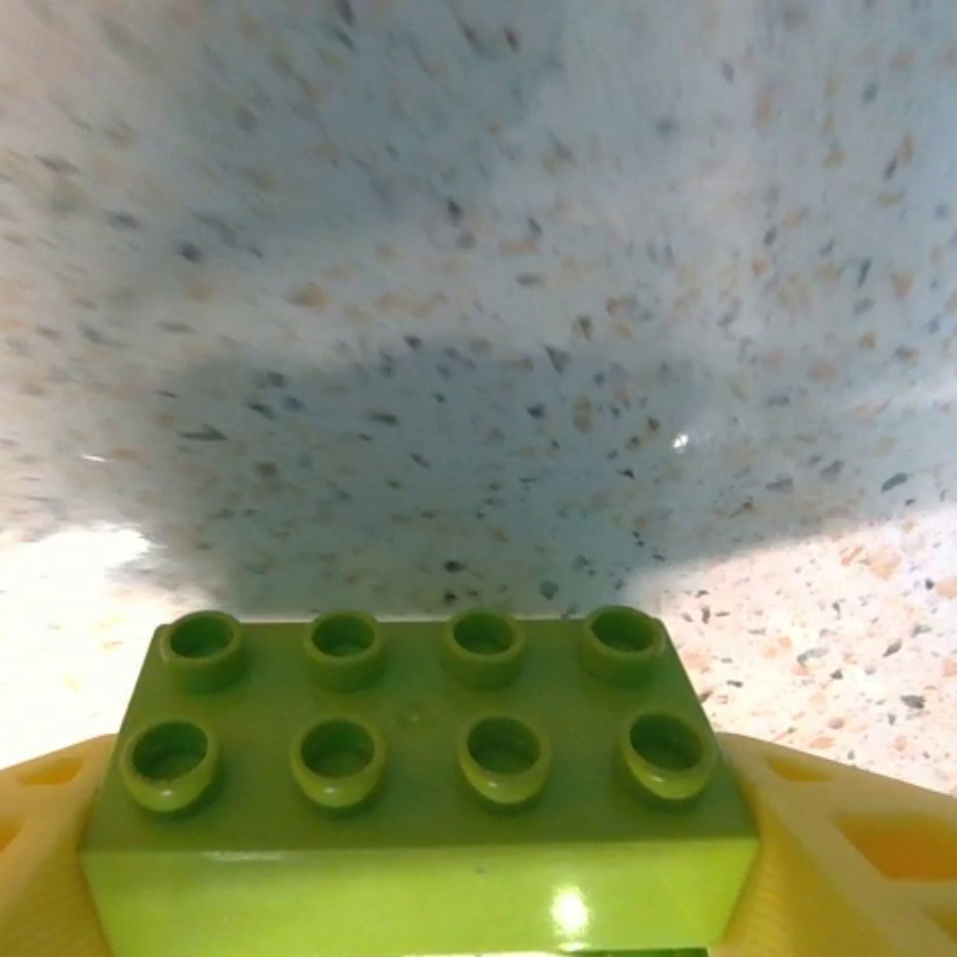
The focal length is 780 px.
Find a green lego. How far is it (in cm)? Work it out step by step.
Location: (347, 782)
Opposite edges: (102, 786), (732, 780)
Apparent span = √((732 − 102)² + (786 − 780)²) = 630 px
Actual span ≈ 6.3 cm
Distance = focal length × actual span ÷ apparent span = 780 × 6.3 ÷ 630 = 7.8 cm
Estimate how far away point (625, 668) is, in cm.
8.5
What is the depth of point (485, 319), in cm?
9.2
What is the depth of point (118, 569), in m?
0.11
